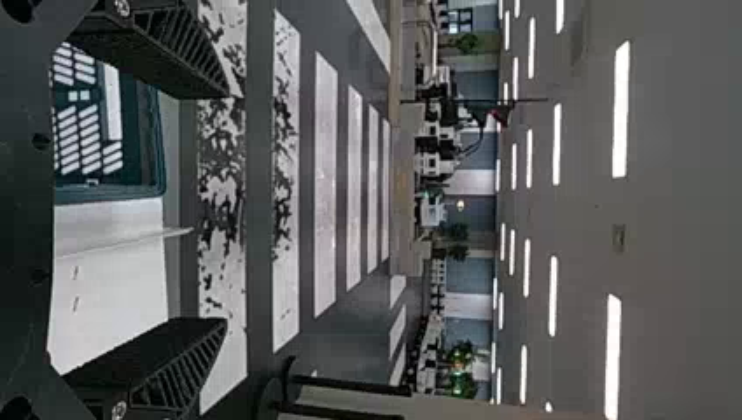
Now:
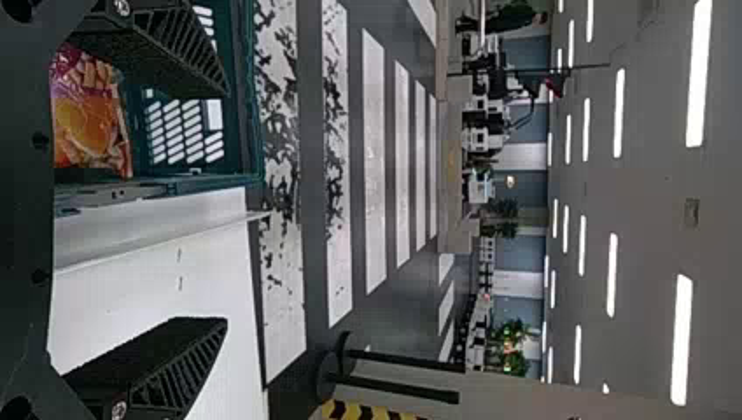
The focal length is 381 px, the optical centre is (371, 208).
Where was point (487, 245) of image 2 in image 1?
[439, 268]
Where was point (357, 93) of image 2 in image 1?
[309, 114]
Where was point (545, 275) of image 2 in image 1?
[493, 297]
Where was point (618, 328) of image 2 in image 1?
[559, 347]
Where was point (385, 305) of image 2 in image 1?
[334, 328]
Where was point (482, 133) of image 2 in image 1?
[433, 158]
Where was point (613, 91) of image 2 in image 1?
[551, 124]
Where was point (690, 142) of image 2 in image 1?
[616, 173]
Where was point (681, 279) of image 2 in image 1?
[611, 298]
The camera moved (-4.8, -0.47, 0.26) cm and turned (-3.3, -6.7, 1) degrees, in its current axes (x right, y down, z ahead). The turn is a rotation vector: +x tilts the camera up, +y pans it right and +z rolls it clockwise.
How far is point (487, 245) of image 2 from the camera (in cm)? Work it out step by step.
Match in image 1: (439, 268)
Lens distortion: small
With the camera's turn undone = (439, 268) rotated by (3.3, 6.7, -1) degrees = (486, 245)
Parallax in x = 486 - 487 = -1 px, too small to triangulate
Depth by eye ~ 1346.5 cm
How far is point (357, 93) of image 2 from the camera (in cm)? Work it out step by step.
Match in image 1: (309, 114)
Lens distortion: small
With the camera's turn undone = (309, 114) rotated by (3.3, 6.7, -1) degrees = (352, 92)
Parallax in x = 352 - 357 = -5 px, too small to triangulate
Depth by eye ~ 299.8 cm
